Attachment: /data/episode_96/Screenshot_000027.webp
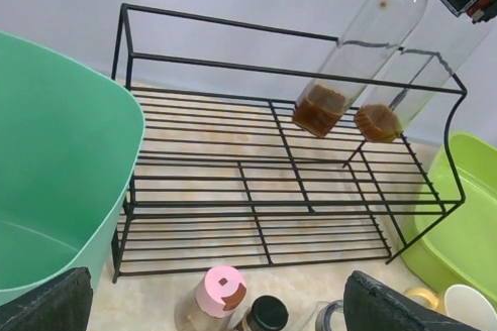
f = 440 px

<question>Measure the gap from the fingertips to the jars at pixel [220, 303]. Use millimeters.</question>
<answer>304mm</answer>
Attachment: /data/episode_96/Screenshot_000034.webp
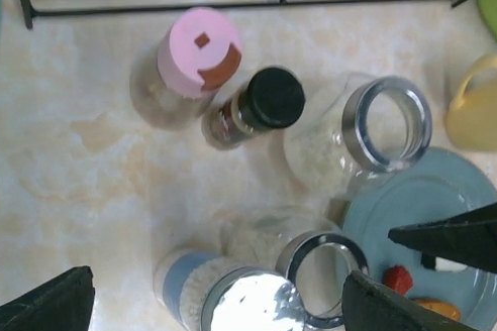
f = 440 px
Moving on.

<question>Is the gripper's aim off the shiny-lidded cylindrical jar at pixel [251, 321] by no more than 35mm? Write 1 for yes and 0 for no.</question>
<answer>0</answer>
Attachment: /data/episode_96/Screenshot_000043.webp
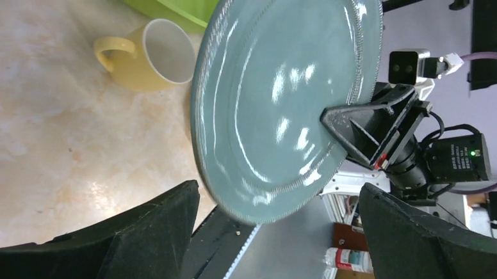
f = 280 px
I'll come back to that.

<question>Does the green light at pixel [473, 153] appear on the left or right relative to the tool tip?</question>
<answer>right</answer>
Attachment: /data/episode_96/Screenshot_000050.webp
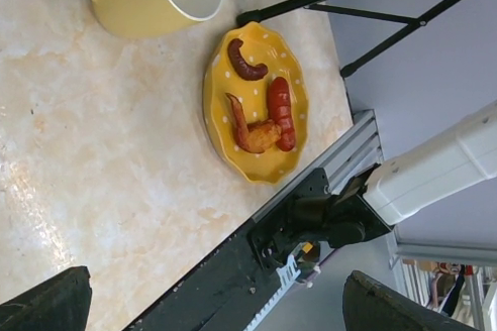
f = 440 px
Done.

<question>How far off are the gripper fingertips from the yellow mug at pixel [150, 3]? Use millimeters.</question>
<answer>276mm</answer>
